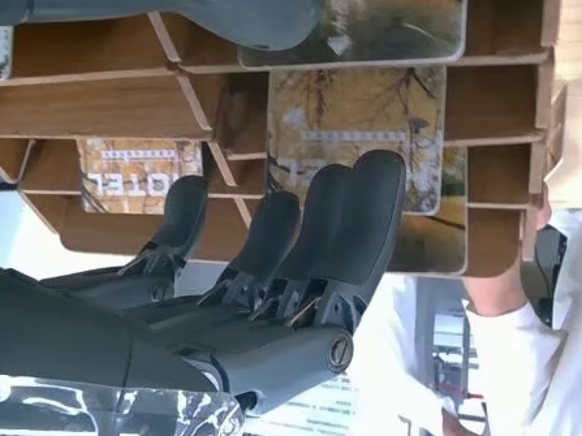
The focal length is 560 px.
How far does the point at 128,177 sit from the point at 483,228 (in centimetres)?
13.0

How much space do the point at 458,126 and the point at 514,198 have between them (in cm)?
3.0

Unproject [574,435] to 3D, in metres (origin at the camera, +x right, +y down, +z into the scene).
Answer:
(0.362, 0.277, 0.701)

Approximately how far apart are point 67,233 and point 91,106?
7.3 cm

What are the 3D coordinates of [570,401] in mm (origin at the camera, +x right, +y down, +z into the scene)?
(363, 238, 714)

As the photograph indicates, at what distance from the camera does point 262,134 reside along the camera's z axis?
0.598 feet

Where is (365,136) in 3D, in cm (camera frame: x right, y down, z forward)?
(2.2, -2.4, 16.4)

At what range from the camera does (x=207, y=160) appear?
20.4 cm

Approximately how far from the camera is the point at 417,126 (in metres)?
0.159

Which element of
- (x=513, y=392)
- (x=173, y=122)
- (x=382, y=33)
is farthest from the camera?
(x=513, y=392)

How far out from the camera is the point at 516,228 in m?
0.189

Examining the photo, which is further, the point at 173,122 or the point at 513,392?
the point at 513,392

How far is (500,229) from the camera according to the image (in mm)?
190

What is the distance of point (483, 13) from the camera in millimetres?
139

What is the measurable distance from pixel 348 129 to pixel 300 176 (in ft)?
0.066

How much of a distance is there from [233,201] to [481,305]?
58.3 cm

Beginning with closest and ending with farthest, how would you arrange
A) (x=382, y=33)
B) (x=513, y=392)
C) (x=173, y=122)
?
(x=382, y=33)
(x=173, y=122)
(x=513, y=392)

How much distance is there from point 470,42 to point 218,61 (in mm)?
69

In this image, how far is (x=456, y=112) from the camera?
0.528ft

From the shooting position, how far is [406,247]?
0.172 m

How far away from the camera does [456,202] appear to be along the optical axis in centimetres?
16.7

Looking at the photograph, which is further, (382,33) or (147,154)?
(147,154)

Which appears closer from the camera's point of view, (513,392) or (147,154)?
(147,154)
